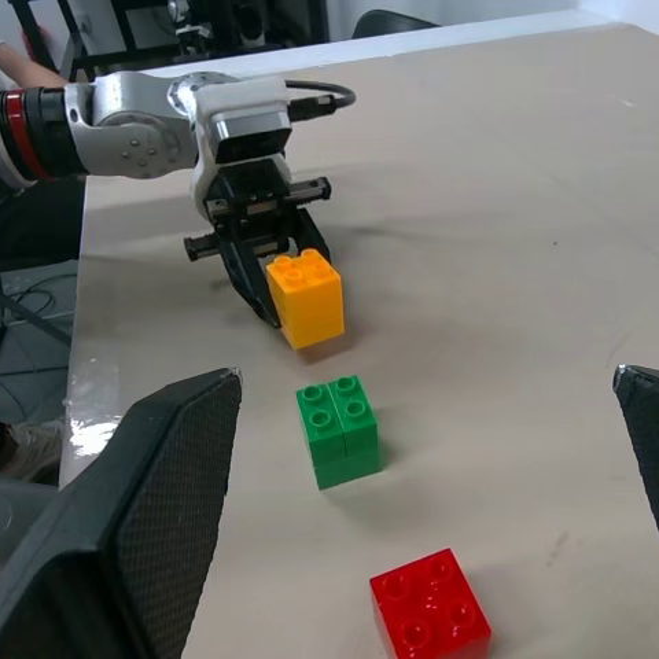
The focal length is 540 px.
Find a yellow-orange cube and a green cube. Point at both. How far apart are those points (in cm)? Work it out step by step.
Yellow-orange cube: at (304, 282), depth ≈ 28.3 cm
Green cube: at (354, 412), depth ≈ 23.5 cm
Offset in the image plane ≈ 6.7 cm
Depth offset = 28.3 - 23.5 = 4.8 cm
Total distance = √(offset in the image plane² + depth offset²) = √(6.7² + 4.8²) = 8.2 cm
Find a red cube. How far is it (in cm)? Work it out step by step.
Position in the image: (429, 614)
Edge pixels: (382, 636), (475, 599)
Size in the image = √((475 - 382)² + (636 - 599)²) = 100 px
Real size ≈ 3.3 cm
Depth = focal length · real size / size in the image = 540 · 3.3 / 100 = 17.8 cm
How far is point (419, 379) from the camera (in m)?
0.296
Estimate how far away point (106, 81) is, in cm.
34.6
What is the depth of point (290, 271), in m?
0.287
